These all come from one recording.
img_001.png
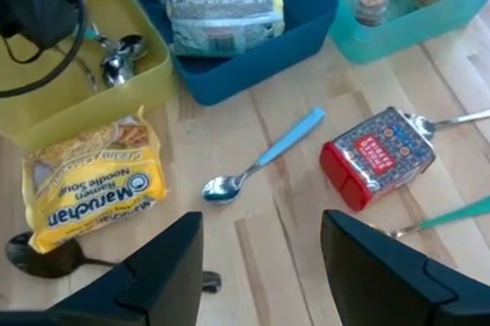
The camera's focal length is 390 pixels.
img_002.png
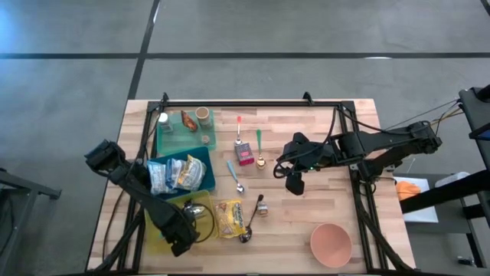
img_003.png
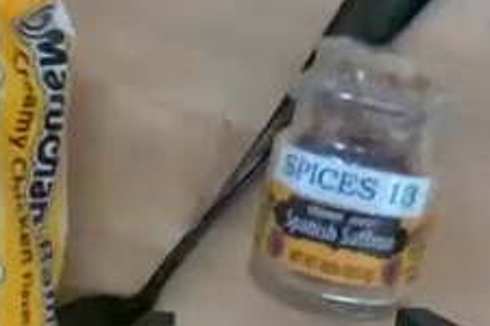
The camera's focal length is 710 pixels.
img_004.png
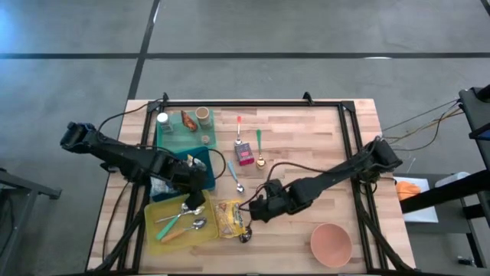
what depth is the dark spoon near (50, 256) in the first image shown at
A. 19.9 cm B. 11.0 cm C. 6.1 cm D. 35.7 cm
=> D.
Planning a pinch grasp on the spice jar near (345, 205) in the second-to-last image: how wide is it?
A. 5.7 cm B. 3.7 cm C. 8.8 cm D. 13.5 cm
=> B.
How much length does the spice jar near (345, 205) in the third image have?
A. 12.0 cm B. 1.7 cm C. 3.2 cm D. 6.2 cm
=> D.
